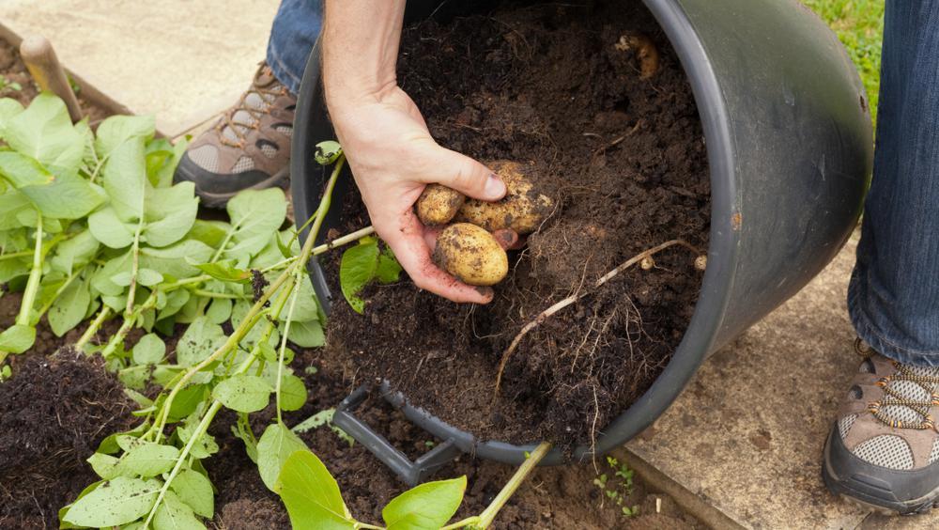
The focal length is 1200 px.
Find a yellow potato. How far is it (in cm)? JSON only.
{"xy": [512, 206], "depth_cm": 94.3}
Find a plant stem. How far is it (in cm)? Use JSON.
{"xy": [257, 305], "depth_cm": 100.8}
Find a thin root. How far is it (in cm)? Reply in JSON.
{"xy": [577, 298], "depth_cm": 91.5}
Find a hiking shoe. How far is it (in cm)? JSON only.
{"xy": [244, 144], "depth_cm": 134.7}
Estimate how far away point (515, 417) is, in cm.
95.8
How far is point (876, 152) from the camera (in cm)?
99.3
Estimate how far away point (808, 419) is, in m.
1.081
